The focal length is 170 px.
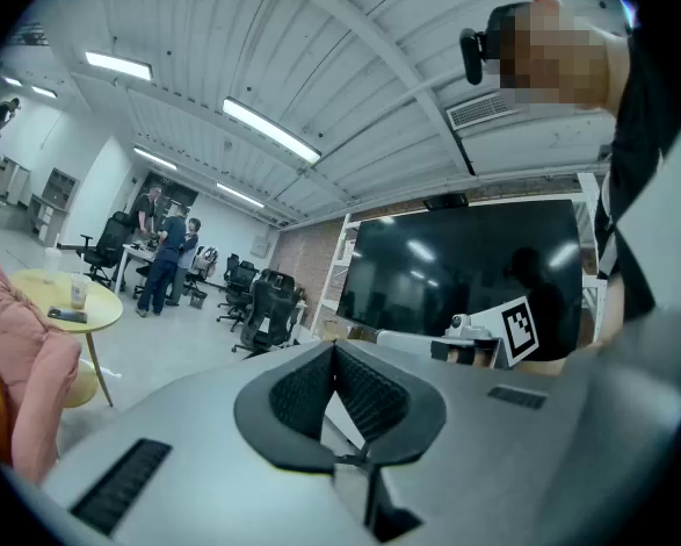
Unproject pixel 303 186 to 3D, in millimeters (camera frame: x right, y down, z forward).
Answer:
(-758, -1776, 3293)

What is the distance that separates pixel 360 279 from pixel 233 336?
2259 millimetres

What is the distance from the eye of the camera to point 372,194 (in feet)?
9.827

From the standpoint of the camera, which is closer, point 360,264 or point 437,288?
point 437,288

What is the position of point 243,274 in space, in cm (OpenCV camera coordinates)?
(-226.9, 6.4, 375.5)

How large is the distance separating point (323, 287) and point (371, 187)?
194.2cm

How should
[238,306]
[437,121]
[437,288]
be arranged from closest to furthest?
[437,288]
[437,121]
[238,306]

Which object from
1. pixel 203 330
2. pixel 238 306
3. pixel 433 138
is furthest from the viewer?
pixel 238 306

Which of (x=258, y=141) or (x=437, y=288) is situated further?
(x=258, y=141)

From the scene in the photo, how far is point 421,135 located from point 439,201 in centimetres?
132.2

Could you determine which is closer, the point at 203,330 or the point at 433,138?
the point at 433,138

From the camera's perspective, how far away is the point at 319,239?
3.657 meters

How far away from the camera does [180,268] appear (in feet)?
7.115

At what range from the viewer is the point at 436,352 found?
156mm

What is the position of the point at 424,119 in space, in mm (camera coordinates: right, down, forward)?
(885, -1567, 1330)

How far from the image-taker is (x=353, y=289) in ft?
3.904

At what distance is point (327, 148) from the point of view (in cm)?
209.2

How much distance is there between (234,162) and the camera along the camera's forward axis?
9.186 feet

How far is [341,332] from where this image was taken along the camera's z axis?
5.099 ft

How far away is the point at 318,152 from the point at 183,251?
97.39 inches

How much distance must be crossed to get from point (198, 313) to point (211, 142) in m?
3.073

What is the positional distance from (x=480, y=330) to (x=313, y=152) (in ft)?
6.868

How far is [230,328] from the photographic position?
8.253 ft
